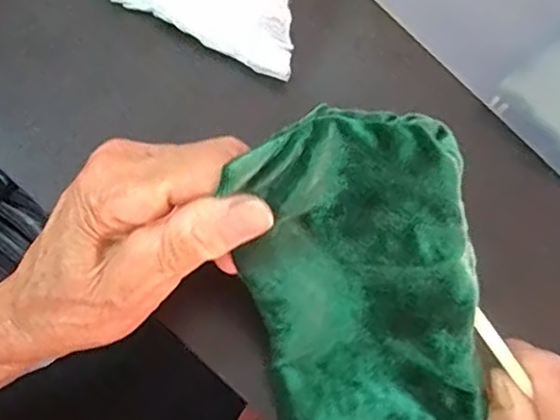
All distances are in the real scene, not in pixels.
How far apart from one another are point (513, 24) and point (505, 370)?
0.671 feet

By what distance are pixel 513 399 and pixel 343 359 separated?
0.232 feet

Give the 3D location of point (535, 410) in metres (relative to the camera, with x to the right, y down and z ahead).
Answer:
(0.094, 0.074, 0.243)

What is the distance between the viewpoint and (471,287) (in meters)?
0.230

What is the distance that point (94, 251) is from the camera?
21.3cm

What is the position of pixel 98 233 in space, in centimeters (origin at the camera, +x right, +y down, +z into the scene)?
(-6.5, 0.9, 21.3)

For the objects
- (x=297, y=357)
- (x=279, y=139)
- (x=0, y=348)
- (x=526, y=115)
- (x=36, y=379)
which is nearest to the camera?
(x=279, y=139)

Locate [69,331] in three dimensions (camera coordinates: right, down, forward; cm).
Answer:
(-7.9, 4.5, 22.2)

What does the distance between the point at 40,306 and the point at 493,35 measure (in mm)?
289

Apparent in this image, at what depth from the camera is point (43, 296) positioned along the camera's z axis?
21.9cm

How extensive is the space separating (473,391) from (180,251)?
0.133 m

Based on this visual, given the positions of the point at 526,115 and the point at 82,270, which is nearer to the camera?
the point at 82,270

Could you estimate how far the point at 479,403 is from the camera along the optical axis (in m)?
0.259

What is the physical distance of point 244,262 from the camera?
0.790 ft

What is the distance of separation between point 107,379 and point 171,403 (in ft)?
0.194

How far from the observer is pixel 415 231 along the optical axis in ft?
0.728

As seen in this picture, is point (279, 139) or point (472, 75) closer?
point (279, 139)

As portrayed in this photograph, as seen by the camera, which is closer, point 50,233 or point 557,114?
point 50,233

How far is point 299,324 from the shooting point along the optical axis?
265 millimetres

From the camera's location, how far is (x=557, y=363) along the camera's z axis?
0.248m

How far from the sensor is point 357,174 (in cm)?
21.8

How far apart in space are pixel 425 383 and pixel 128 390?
0.315 m

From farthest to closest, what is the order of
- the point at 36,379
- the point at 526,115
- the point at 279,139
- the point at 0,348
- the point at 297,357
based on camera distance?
the point at 36,379, the point at 526,115, the point at 297,357, the point at 0,348, the point at 279,139
